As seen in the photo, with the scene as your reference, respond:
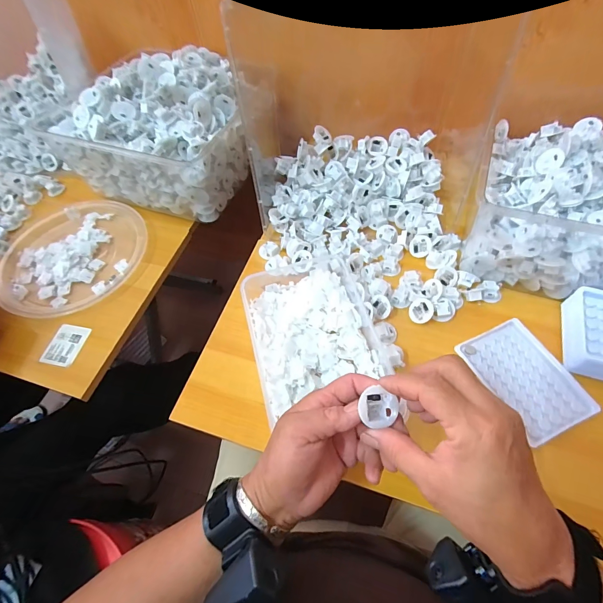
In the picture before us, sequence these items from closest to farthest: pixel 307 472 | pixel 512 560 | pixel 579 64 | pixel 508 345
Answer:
1. pixel 512 560
2. pixel 307 472
3. pixel 508 345
4. pixel 579 64

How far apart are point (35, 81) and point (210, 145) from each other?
47.8 cm

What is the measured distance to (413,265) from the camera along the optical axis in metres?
0.506

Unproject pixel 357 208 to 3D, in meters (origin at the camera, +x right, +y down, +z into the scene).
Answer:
(0.089, -0.148, 0.531)

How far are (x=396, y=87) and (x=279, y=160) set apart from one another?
0.210 meters

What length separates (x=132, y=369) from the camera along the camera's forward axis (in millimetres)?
627

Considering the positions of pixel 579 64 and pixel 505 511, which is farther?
pixel 579 64

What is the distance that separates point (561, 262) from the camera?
40.5cm

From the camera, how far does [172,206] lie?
0.558 meters

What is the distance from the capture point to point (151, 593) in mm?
249

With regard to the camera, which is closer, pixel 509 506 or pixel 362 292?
pixel 509 506

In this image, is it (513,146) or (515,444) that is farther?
(513,146)

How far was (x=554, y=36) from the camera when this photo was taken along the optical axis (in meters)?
0.461

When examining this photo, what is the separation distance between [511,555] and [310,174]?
0.488 meters

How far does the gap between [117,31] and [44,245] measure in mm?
444

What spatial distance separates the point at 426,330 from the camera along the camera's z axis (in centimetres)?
43.7

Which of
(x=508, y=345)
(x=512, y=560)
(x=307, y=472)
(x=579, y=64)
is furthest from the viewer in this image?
(x=579, y=64)

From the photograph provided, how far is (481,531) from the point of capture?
20.0cm

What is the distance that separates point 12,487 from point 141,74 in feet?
2.029

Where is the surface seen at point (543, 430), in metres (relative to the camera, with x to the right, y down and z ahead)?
(0.264, 0.141, 0.362)

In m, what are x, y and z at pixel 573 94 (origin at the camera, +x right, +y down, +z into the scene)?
(0.422, -0.321, 0.517)

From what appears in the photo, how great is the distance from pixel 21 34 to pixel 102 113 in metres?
0.446

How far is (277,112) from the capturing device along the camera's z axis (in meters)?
0.567
